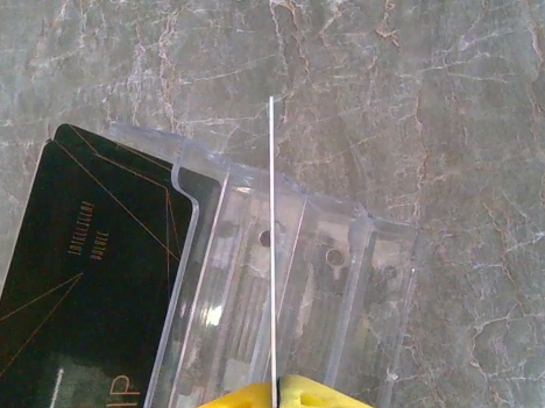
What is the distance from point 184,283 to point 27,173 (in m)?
0.15

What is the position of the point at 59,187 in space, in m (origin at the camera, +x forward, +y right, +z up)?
(0.119, -0.055, 0.004)

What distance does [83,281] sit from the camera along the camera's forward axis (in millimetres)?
124

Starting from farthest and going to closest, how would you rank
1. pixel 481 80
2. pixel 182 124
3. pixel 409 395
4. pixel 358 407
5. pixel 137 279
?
pixel 182 124 → pixel 481 80 → pixel 409 395 → pixel 137 279 → pixel 358 407

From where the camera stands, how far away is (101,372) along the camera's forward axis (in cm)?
12.8

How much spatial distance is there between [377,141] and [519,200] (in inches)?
2.70

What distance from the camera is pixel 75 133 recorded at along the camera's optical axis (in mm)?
122

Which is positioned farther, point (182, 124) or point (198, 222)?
point (182, 124)

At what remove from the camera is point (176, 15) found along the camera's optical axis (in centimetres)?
25.0

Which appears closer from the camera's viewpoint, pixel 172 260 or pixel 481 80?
pixel 172 260

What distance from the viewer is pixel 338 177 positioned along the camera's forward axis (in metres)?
0.22

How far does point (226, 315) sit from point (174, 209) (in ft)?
0.28

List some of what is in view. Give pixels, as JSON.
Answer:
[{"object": "single clear acrylic stand", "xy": [348, 291]}]

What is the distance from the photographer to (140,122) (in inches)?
9.52

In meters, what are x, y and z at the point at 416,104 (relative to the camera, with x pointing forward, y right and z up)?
(0.218, 0.068, 0.047)

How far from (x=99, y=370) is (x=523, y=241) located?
0.583ft

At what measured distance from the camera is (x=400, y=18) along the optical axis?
0.747 ft

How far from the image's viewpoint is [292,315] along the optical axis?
0.21 metres
